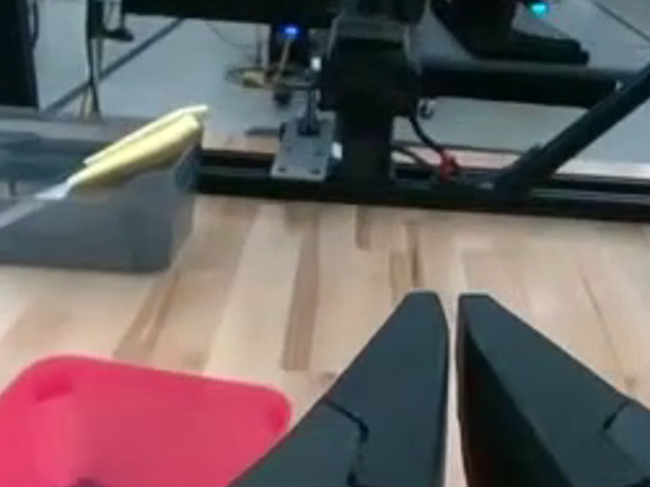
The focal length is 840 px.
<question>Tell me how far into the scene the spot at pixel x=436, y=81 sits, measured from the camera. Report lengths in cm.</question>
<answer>110.9 cm</answer>
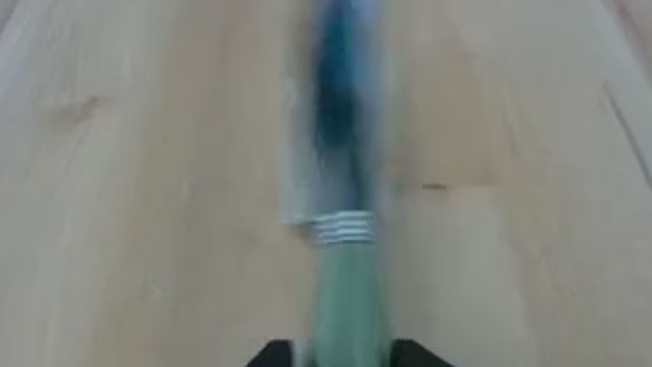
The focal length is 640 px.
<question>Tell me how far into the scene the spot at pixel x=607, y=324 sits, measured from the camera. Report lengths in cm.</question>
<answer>10.4 cm</answer>
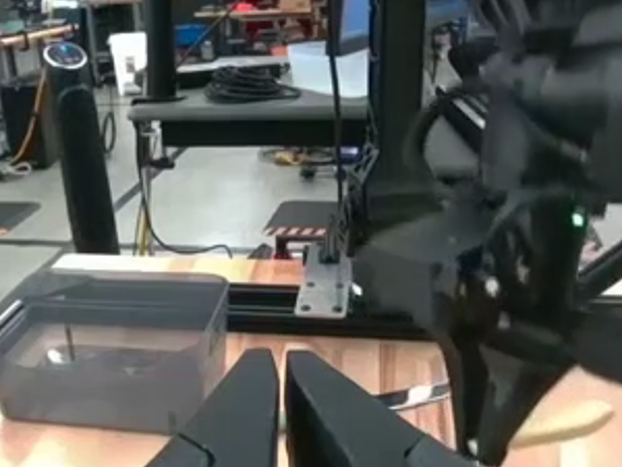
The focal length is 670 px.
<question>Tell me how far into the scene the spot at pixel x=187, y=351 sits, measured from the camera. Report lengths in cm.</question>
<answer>49.8 cm</answer>
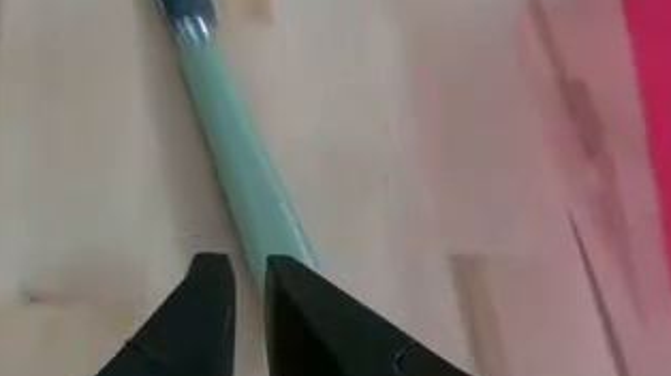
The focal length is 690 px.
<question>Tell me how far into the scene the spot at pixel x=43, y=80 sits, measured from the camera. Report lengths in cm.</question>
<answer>19.2 cm</answer>
